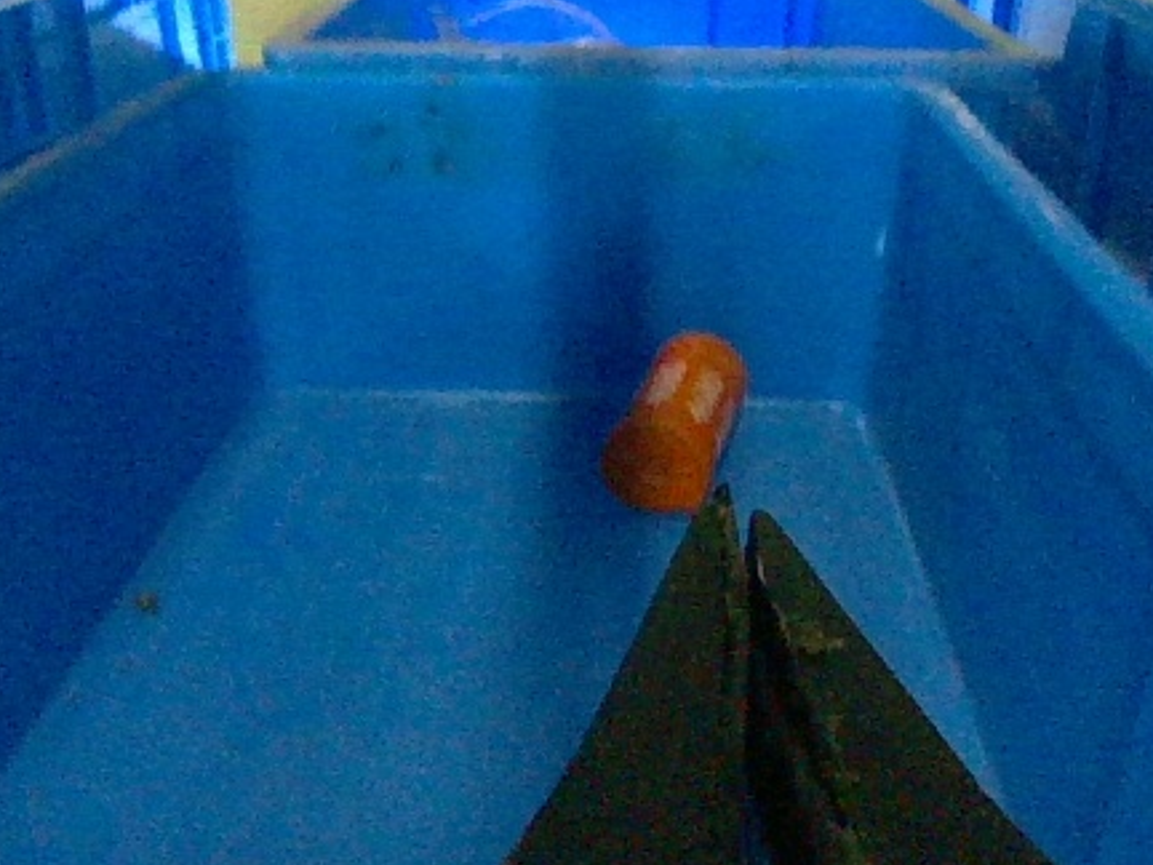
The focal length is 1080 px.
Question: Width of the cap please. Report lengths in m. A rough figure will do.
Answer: It's about 0.04 m across.

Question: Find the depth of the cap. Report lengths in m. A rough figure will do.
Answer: It's 0.41 m away.

